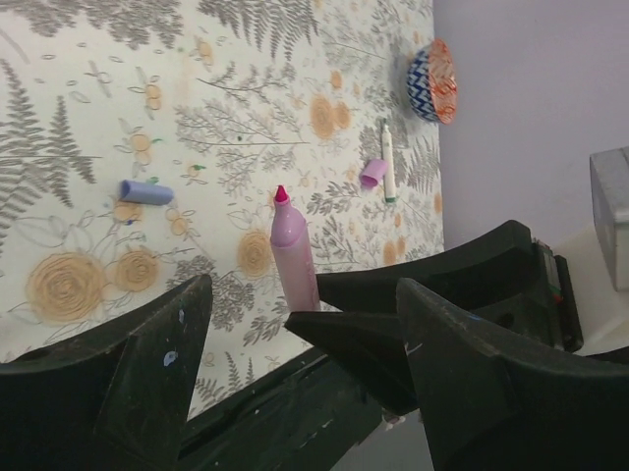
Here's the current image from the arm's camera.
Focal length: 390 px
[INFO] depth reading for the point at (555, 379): 5.4 cm.
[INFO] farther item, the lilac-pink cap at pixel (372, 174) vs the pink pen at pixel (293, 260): The lilac-pink cap.
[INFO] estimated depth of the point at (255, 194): 32.9 cm.
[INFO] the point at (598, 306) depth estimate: 14.9 cm.
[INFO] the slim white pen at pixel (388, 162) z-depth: 51.2 cm.
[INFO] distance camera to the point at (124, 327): 9.2 cm.
